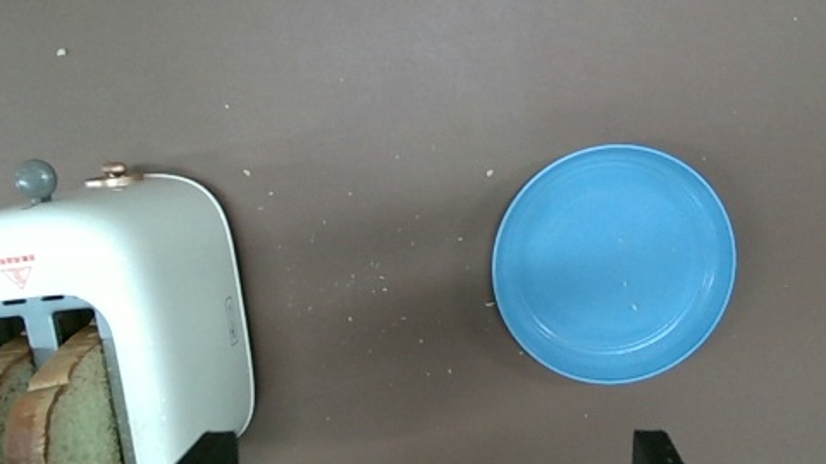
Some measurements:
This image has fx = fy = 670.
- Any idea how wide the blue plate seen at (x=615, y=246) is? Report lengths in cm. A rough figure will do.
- 20 cm
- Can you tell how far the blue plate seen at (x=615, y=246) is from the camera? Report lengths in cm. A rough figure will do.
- Depth: 55 cm.
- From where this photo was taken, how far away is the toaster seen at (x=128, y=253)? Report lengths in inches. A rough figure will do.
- It's about 15 in away.
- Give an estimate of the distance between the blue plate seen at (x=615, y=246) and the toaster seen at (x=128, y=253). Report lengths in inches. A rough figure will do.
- About 14 in apart.
